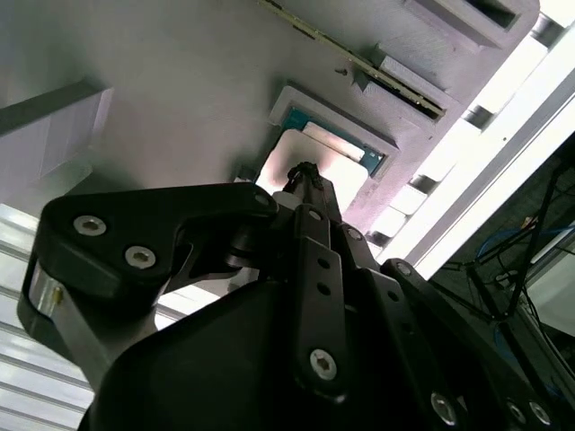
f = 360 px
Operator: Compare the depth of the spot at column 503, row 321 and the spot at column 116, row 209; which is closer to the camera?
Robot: The spot at column 116, row 209.
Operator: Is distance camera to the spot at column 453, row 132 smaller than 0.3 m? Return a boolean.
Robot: True
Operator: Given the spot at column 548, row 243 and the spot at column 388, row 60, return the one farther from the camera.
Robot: The spot at column 548, row 243.
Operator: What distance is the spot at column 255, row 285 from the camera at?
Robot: 0.088 m.
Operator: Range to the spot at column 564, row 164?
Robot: 1.006 m.
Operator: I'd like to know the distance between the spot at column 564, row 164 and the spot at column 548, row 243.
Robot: 0.266 m.
